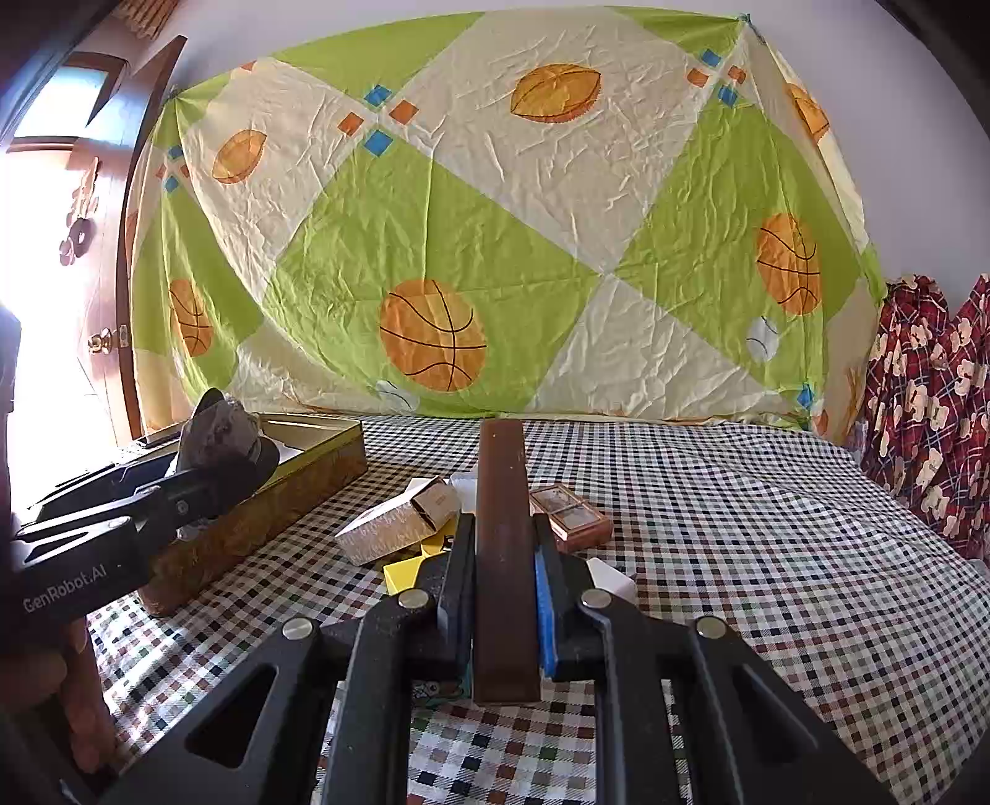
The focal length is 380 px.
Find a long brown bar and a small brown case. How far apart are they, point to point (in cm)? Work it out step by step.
Long brown bar: pixel (507, 644), depth ≈ 8.0 cm
Small brown case: pixel (579, 526), depth ≈ 25.4 cm
Difference across the image ≈ 5.6 cm
Depth difference = 25.4 - 8.0 = 17.4 cm
Straight-line distance = sqrt(difference across the image^2 + depth difference^2) = sqrt(5.6^2 + 17.4^2) = 18.3 cm
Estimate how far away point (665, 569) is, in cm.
22.4
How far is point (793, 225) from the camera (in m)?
0.388
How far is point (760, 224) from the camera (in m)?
0.406
